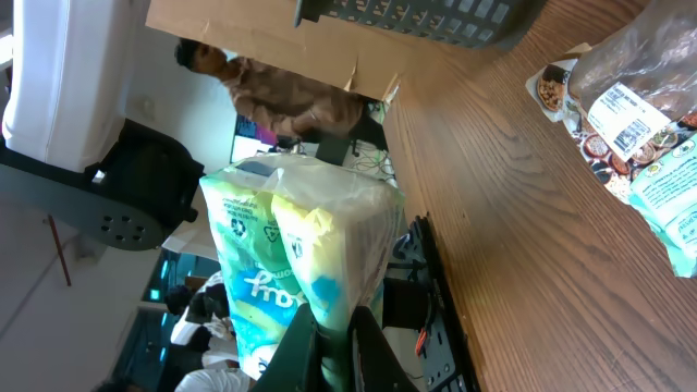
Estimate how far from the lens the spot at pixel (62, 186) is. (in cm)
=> ~26 centimeters.
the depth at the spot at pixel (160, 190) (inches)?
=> ~11 inches.
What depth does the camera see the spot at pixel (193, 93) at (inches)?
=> ~170 inches.
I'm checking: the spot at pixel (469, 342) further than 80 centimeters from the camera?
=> No.
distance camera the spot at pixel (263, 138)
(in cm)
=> ~305 centimeters.
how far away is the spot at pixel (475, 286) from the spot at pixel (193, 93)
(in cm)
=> ~459 centimeters.
